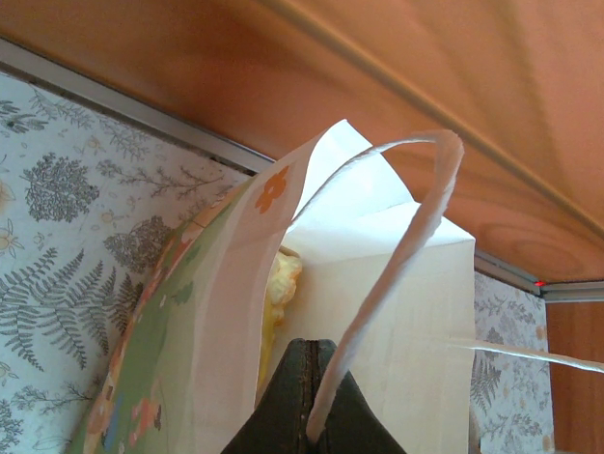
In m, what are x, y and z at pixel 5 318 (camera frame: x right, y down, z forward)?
(-0.234, 0.072, 0.294)

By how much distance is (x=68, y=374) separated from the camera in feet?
1.02

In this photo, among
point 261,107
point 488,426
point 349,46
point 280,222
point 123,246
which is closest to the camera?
point 280,222

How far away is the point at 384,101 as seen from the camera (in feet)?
1.22

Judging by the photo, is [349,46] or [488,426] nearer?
[349,46]

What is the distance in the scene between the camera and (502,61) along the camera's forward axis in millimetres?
308

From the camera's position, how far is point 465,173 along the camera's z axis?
1.564 feet

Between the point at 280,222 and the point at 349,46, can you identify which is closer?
the point at 280,222

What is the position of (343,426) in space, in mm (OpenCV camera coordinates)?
(6, 30, 56)

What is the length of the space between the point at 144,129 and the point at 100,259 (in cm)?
14.1

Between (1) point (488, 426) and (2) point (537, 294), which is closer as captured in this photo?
(1) point (488, 426)

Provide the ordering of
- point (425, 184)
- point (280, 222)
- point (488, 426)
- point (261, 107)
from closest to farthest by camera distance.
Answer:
point (280, 222), point (261, 107), point (425, 184), point (488, 426)

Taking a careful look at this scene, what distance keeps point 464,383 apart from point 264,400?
17.2cm

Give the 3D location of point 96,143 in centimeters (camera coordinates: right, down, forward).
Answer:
(-19.5, -8.0, 35.7)

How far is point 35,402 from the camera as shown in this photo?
29.5 cm

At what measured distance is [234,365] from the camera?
0.426ft

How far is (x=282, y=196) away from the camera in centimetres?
15.3

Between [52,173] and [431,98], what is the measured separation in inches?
13.96

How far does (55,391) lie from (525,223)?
642mm

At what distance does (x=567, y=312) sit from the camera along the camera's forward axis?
817 millimetres

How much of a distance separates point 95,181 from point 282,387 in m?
0.35

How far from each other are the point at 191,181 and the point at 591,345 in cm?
84.9

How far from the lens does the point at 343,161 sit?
0.18 metres
